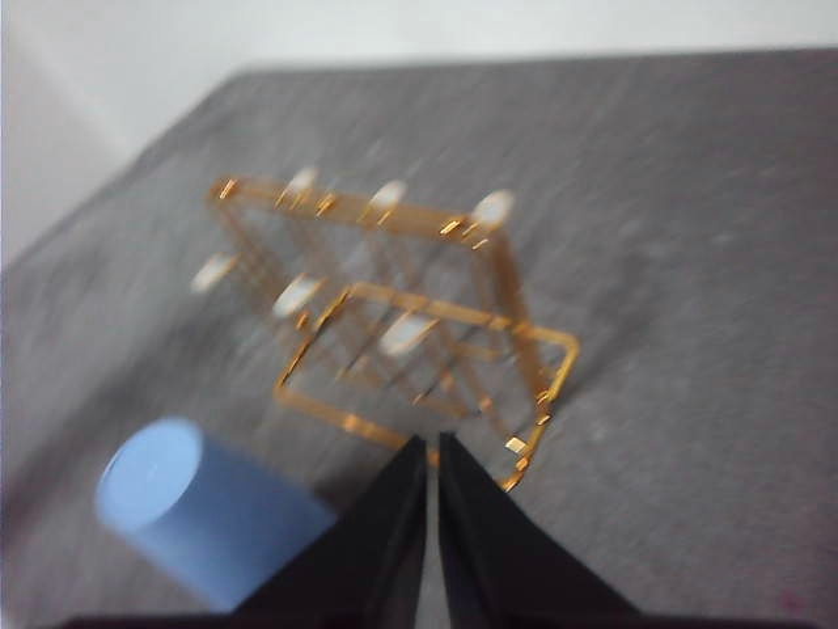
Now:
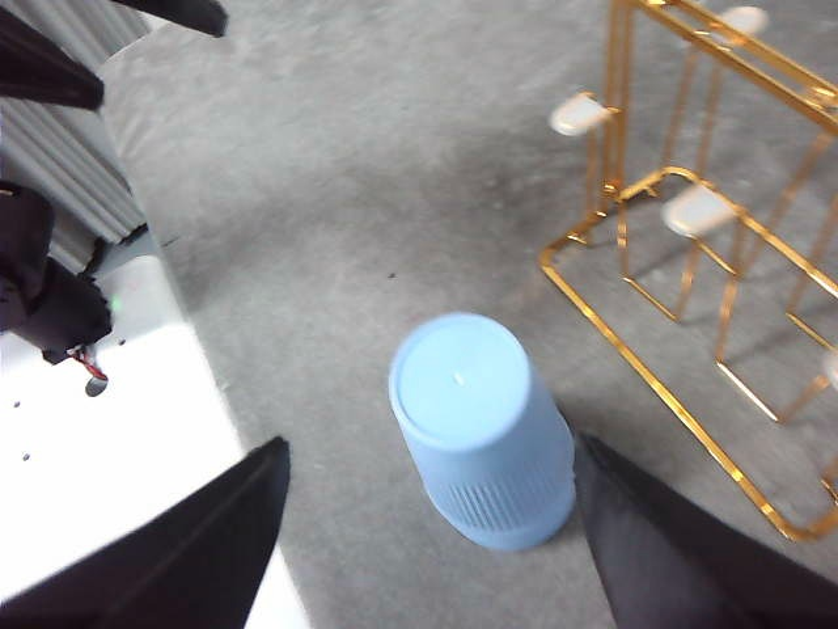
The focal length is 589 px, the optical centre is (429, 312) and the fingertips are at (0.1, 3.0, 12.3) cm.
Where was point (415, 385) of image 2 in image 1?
[119, 490]
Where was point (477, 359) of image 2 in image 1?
[160, 453]
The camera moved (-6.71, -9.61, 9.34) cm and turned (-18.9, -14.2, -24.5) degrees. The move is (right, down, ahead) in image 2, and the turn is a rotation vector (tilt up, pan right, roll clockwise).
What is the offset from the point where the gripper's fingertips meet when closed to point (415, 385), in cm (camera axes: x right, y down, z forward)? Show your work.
In image 1: (119, 490)
Lens distortion: small
Without the rotation = (119, 490) rotated by (18.9, 14.2, 24.5) degrees = (285, 189)
Parallax in y = 189 - 385 = -196 px
Pixels from centre = 189 - 312 = -123 px
Depth = (focal length * move down - pixels from centre * move ahead) / parallax = (589 * (-9.61) - (-123) * 9.34) / (-196) = (-5660.29 - (-1148.82)) / (-196) = -4511.47 / (-196) = 23.0 cm
Right of the camera = (x - centre x) * depth / focal length = (415 - 429) * 23.0 / 589 = -0.5 cm
Down from the camera = (y - centre y) * depth / focal length = (385 - 312) * 23.0 / 589 = 2.9 cm
From the fingertips = (right, down, depth) - fingertips = (-0.5, 2.9, 23.0) - (0.1, 3.0, 12.3) = (-0.6, -0.1, 10.7) cm
Would the fingertips close on that exact spot? no
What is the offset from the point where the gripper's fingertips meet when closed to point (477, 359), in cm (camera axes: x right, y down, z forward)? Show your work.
In image 1: (160, 453)
Lens distortion: small
Without the rotation = (160, 453) rotated by (18.9, 14.2, 24.5) degrees = (327, 172)
Parallax in y = 172 - 359 = -187 px
Pixels from centre = 172 - 312 = -140 px
Depth = (focal length * move down - pixels from centre * move ahead) / parallax = (589 * (-9.61) - (-140) * 9.34) / (-187) = (-5660.29 - (-1307.6)) / (-187) = -4352.69 / (-187) = 23.3 cm
Right of the camera = (x - centre x) * depth / focal length = (477 - 429) * 23.3 / 589 = 1.9 cm
Down from the camera = (y - centre y) * depth / focal length = (359 - 312) * 23.3 / 589 = 1.9 cm
From the fingertips = (right, down, depth) - fingertips = (1.9, 1.9, 23.3) - (0.1, 3.0, 12.3) = (1.8, -1.1, 11.0) cm
Would the fingertips close on that exact spot? no
